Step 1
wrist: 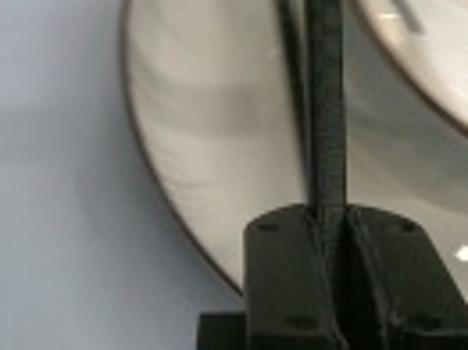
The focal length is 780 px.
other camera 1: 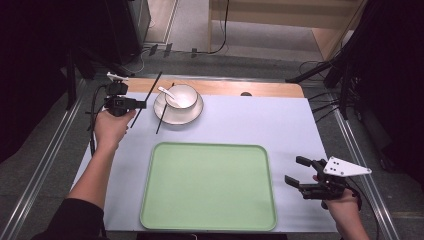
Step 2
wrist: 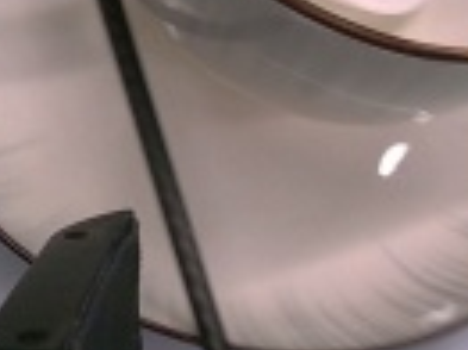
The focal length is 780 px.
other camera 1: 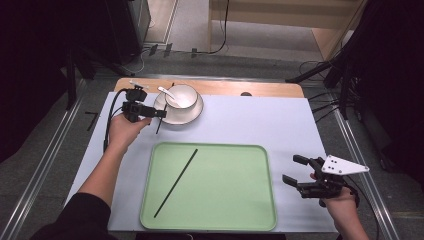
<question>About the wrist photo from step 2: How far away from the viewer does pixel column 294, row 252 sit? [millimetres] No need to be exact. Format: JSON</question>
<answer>{"estimate_mm": 185}</answer>
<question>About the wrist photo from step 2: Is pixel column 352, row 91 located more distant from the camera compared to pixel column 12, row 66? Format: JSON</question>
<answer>{"estimate": false}</answer>
